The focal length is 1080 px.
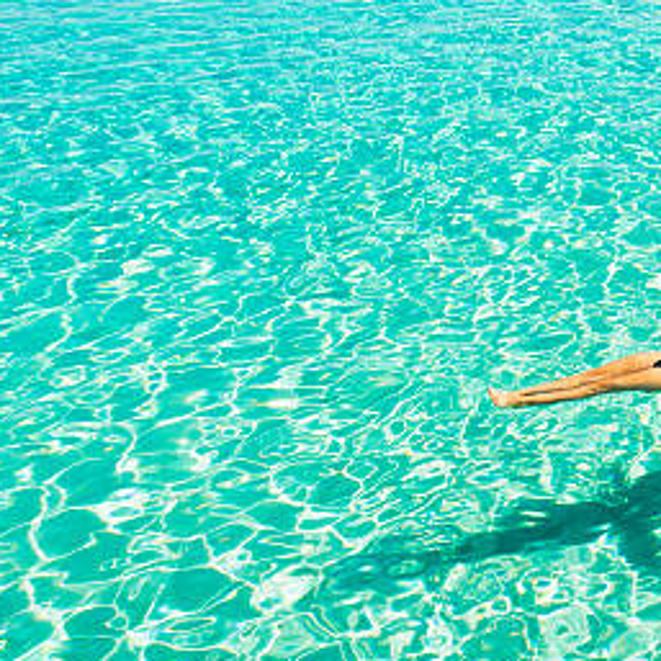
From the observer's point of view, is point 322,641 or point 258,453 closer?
point 322,641

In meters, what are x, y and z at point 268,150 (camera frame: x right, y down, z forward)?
(-0.78, -2.31, 13.95)

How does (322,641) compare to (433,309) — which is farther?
(433,309)

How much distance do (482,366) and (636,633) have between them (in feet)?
10.2

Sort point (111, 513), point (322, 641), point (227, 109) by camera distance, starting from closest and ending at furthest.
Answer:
point (322, 641)
point (111, 513)
point (227, 109)

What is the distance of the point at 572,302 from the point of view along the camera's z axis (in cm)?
995

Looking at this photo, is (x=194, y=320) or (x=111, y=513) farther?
(x=194, y=320)

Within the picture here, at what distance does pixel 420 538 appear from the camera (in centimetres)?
739

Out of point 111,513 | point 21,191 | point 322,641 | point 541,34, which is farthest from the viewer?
point 541,34

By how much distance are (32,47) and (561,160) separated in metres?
9.97

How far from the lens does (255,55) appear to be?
17809 millimetres

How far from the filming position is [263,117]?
1509cm

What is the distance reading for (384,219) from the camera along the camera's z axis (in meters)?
11.8

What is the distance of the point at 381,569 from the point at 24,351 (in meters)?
4.23

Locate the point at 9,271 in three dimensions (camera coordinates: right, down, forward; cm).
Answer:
(-322, -60, 1109)

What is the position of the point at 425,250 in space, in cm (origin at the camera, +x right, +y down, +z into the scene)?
(98, -82, 1109)

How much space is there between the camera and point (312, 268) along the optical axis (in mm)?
10868

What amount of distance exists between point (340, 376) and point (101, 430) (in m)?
2.00

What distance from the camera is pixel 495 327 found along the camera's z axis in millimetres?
9671

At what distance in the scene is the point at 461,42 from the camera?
18025mm

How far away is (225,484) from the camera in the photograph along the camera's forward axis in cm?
801

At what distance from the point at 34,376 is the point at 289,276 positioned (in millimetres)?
2679

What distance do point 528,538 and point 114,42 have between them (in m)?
14.1
